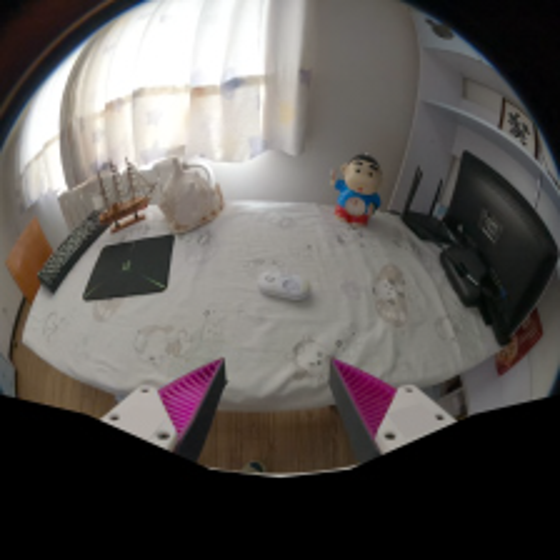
The worktop at pixel <238, 338> and the dark mouse mat at pixel <131, 266>: distance in cm?
=> Around 33.5cm
Of the dark mouse mat at pixel <131, 266> and the worktop at pixel <238, 338>, which one is farther from the camera?
=> The dark mouse mat
depth from camera for the spot at pixel <366, 141>
(Unit: cm)
=> Around 72.6cm
distance from camera to the spot at pixel <436, 333> in cm?
=> Around 40.0cm
How far is it from the spot at pixel <143, 263> over to the spot at pixel <226, 278> in cm?
=> Around 22.2cm
Which object lies further away from the lens, the spot at pixel <423, 143> or the spot at pixel <226, 278>?
=> The spot at pixel <423, 143>
How far from the spot at pixel <351, 186> is the spot at pixel <366, 141> in cm?
=> Around 37.9cm
If I'm looking through this camera, how far away is the spot at pixel <143, 263> in cm?
=> Around 45.9cm
